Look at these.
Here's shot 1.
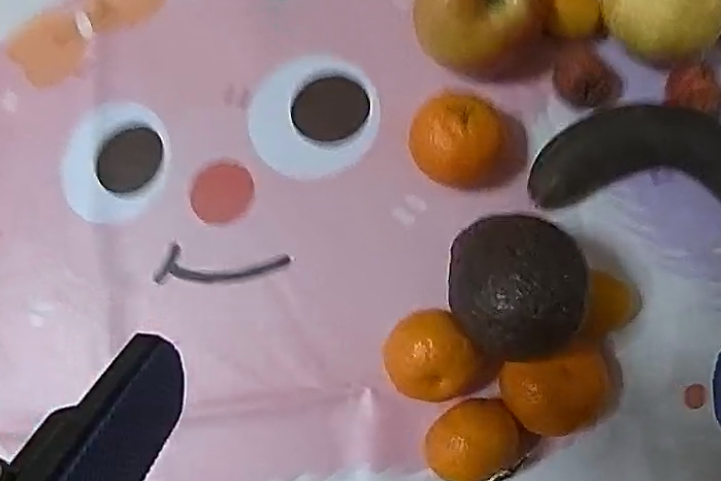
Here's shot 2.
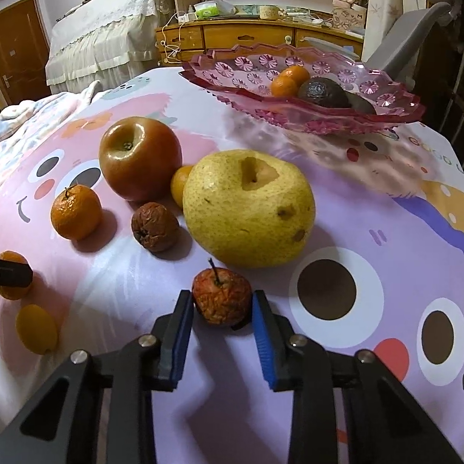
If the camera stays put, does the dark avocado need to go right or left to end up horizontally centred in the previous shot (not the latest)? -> left
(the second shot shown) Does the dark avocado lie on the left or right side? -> right
